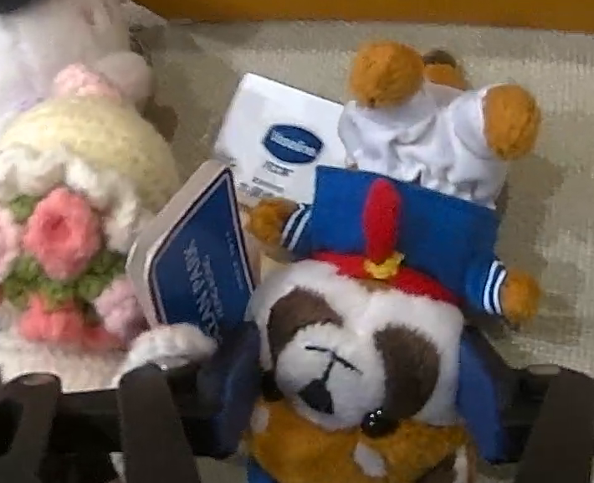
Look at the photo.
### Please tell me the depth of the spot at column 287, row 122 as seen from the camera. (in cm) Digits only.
20.2

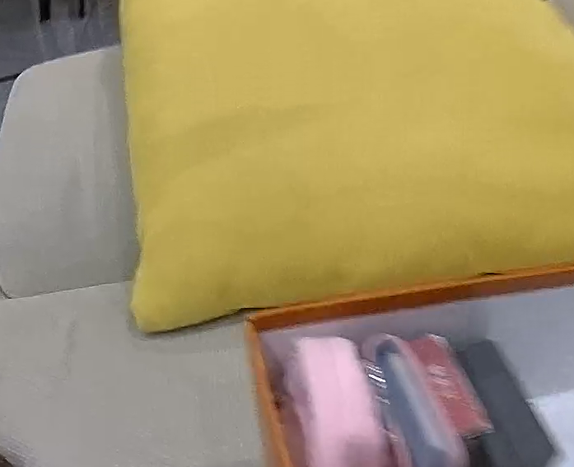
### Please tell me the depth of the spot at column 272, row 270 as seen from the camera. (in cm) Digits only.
38.2

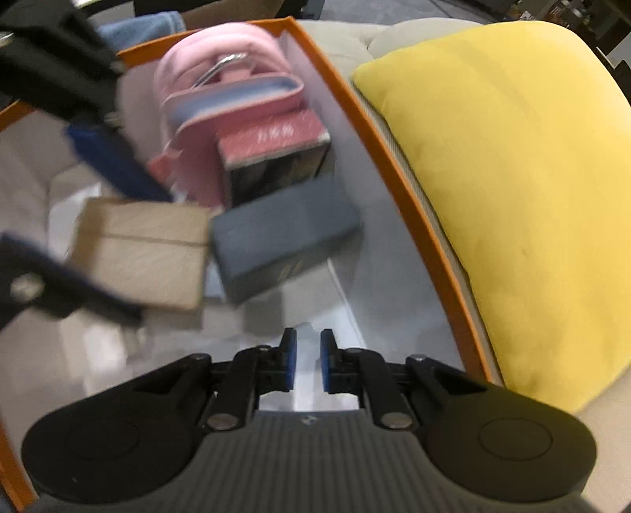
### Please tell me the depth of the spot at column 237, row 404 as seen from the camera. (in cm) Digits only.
6.1

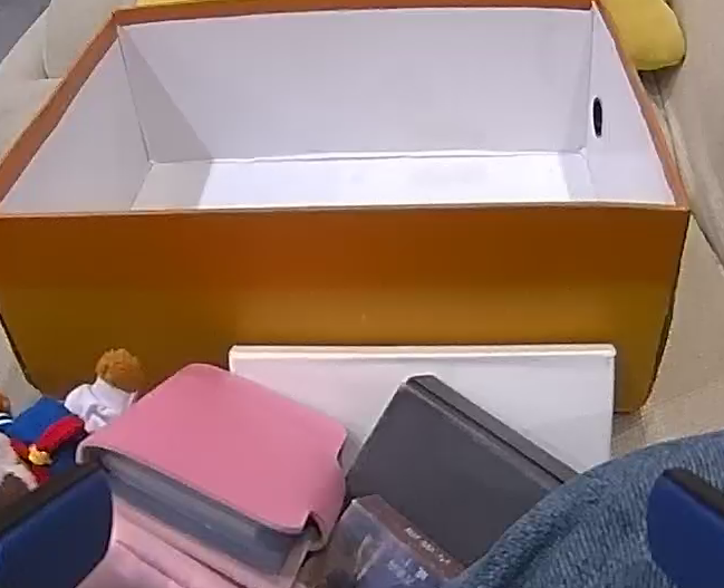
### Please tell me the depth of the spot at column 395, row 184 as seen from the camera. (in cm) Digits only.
49.2

